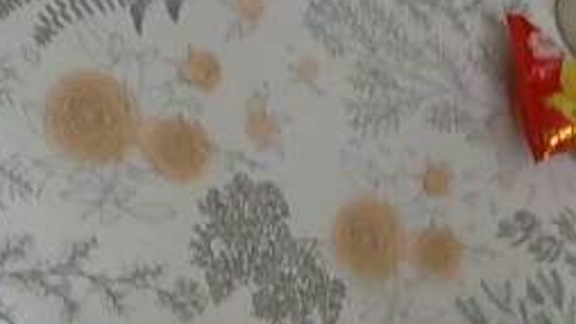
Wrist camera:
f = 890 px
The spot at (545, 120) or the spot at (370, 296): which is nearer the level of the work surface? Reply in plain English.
The spot at (370, 296) is lower.

